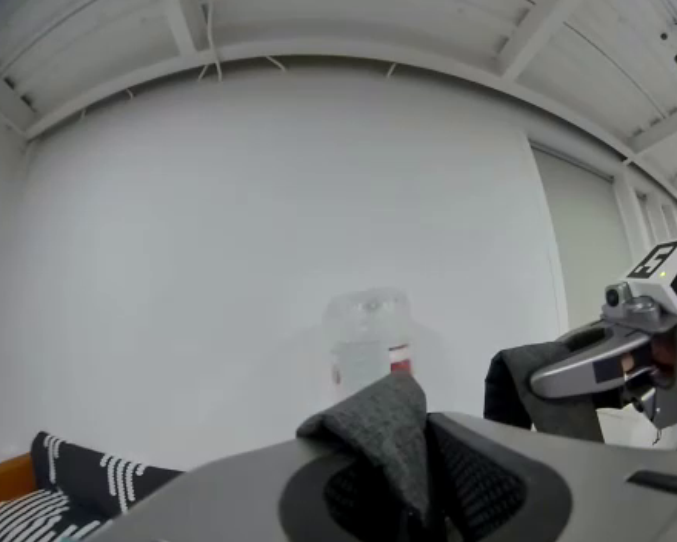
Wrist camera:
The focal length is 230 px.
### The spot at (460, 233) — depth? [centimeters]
94.8

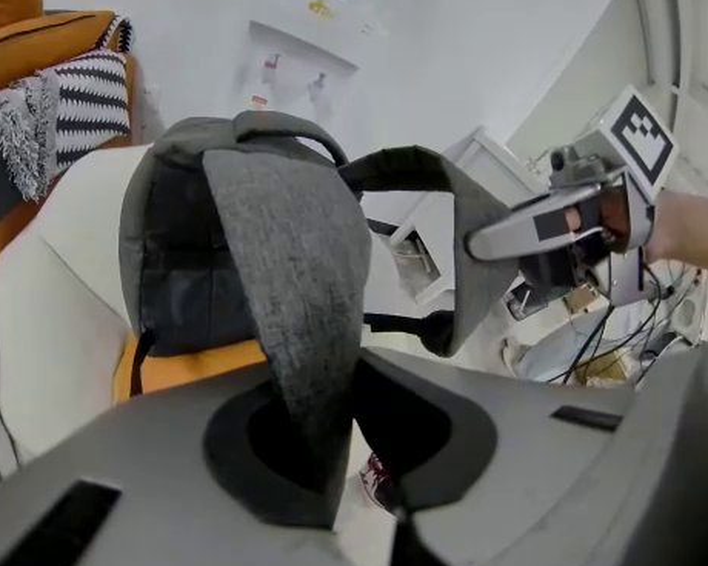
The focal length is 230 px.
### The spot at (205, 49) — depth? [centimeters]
37.7

